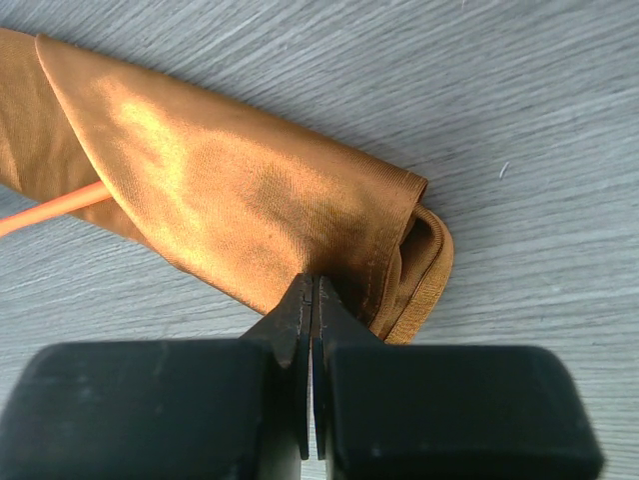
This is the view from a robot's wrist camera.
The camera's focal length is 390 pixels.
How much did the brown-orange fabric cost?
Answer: The photo doesn't show a price, so I can't tell what it cost.
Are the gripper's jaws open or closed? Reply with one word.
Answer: Closed
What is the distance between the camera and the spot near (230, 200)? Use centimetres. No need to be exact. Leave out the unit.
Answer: 15
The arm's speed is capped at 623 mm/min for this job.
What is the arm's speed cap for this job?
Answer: 623 mm/min
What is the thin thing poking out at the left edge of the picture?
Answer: An orange stick-like object
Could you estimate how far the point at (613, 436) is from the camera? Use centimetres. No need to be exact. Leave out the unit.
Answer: 13
